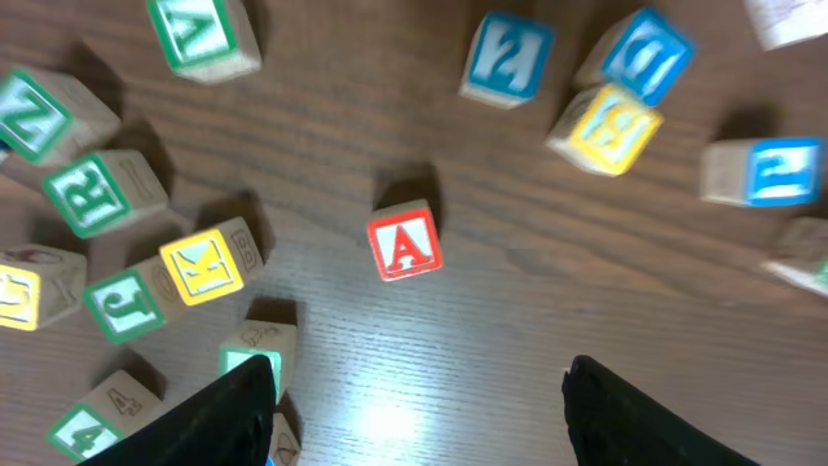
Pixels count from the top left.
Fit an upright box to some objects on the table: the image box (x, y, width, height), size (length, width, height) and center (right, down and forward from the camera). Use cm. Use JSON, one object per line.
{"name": "green letter block", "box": [43, 150, 125, 88], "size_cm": [3.4, 3.3, 3.1], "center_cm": [-14.1, -1.9, 19.9]}
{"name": "green letter block", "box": [83, 256, 103, 88], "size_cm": [3.4, 3.1, 3.1], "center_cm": [-13.3, 3.1, 21.0]}

